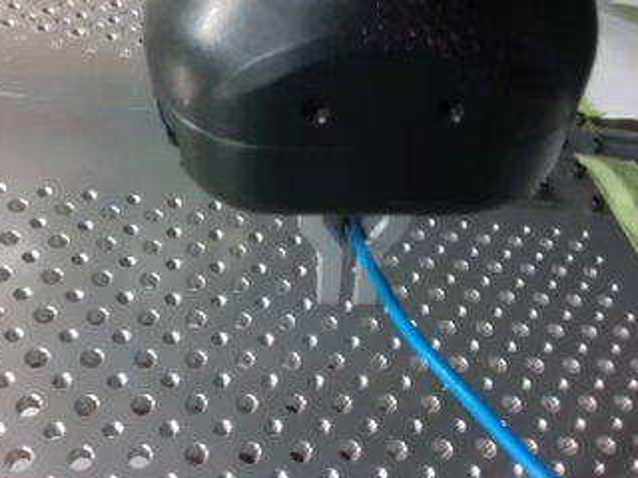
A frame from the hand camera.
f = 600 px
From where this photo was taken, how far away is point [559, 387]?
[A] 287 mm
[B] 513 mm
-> A
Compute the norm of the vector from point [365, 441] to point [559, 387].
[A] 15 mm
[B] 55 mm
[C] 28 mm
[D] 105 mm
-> D
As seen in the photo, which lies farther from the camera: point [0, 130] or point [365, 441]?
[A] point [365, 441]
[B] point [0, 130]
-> B
